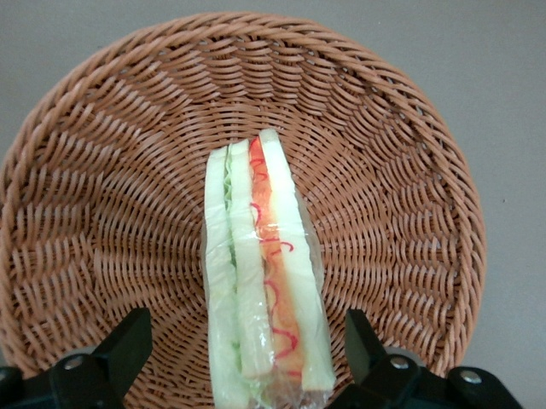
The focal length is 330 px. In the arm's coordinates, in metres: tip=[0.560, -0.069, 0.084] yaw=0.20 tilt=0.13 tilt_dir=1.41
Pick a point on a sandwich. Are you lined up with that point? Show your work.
Sandwich: at (265, 282)
Going straight down, the gripper lands at: (250, 314)
Offset right in the picture ~ 0.007 m
Offset up in the picture ~ 0.021 m
Picture right, in the arm's axes = (cos(yaw), sin(yaw)) = (cos(0.20), sin(0.20)) = (0.980, 0.199)
Picture up, in the arm's axes = (-sin(yaw), cos(yaw)) = (-0.199, 0.980)
Move = offset right * picture right + offset up * picture up = 0.007 * (0.980, 0.199) + 0.021 * (-0.199, 0.980) = (0.003, 0.022) m
New position = tip + move = (0.560, -0.069) + (0.003, 0.022) = (0.563, -0.047) m
Distance to move = sqrt(0.003**2 + 0.022**2) = 0.022 m
Lined up (within 0.02 m)? 0.022 >= 0.02, so no
